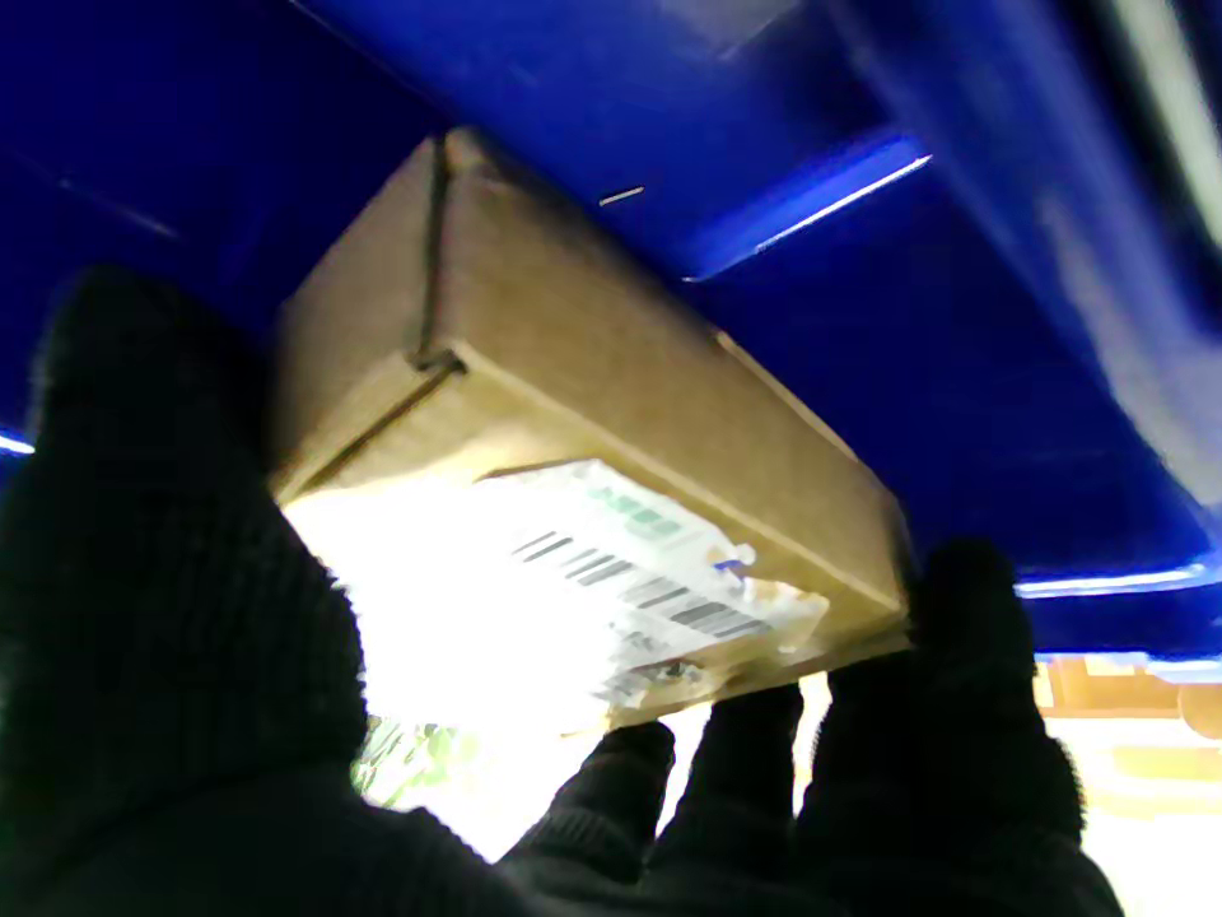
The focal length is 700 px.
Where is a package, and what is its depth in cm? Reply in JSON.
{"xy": [601, 530], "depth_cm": 8.8}
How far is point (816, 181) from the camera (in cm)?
21.7
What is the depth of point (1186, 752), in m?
0.447
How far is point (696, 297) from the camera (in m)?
0.263
